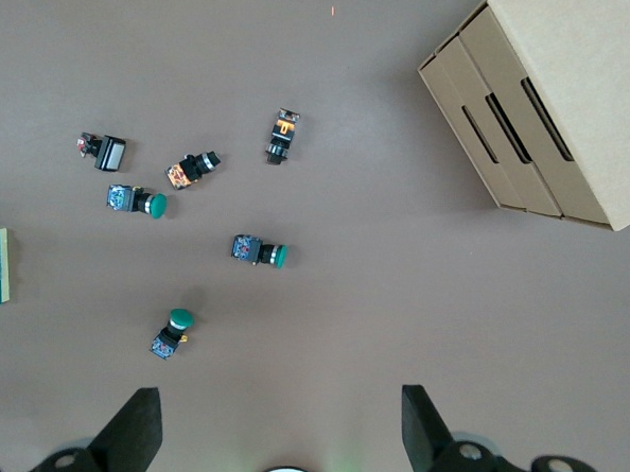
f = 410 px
From the camera, how far is the point at x=441, y=290? Roughly is fine. Tell me briefly. Answer: The point at x=441, y=290 sits about 649 millimeters away.
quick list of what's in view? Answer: There's a beige cabinet with drawers, six small dark cylindrical parts on a grey surface, two black gripper fingers, and a pale green object at the left edge.
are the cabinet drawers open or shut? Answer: The cabinet drawers are shut.
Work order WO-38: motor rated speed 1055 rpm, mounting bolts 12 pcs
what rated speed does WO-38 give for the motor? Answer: WO-38 gives a rated motor speed of 1055 rpm.
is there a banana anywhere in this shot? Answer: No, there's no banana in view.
Can you tell how far the point at x=165, y=350 is from the camera? Roughly is fine. Tell me briefly. Answer: About 637 millimeters from the camera.
Is it the point at x=588, y=150 or the point at x=394, y=133 that's farther from the camera? Tell me briefly. Answer: It would be the point at x=394, y=133.
